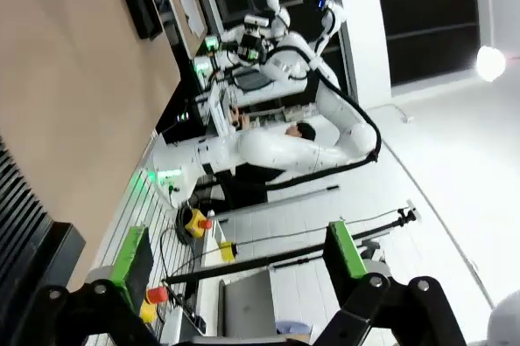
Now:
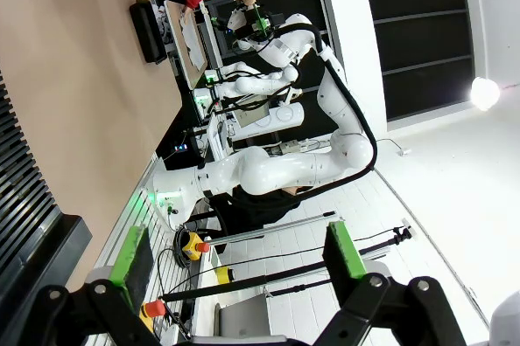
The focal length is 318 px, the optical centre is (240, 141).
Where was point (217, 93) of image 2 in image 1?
[218, 62]
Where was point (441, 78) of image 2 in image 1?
[446, 44]
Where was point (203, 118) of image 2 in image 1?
[204, 87]
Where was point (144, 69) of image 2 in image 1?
[137, 46]
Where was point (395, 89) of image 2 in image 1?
[399, 54]
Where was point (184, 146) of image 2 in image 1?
[186, 115]
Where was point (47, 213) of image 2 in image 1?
[36, 225]
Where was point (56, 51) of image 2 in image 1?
[37, 43]
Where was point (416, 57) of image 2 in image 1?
[420, 22]
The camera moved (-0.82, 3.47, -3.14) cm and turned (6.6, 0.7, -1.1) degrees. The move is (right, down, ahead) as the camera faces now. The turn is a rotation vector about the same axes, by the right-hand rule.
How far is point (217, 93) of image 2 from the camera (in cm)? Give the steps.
Match in image 1: (218, 62)
Lens distortion: small
Without the rotation = (218, 62) rotated by (-6.6, -0.7, 1.1) degrees = (216, 99)
Disparity in y = 99 - 93 = 6 px, too small to triangulate
Depth by eye ≈ 209.9 cm
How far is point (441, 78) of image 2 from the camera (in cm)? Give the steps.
Match in image 1: (446, 44)
Lens distortion: too large to triangulate
Depth by eye ≈ 492.1 cm
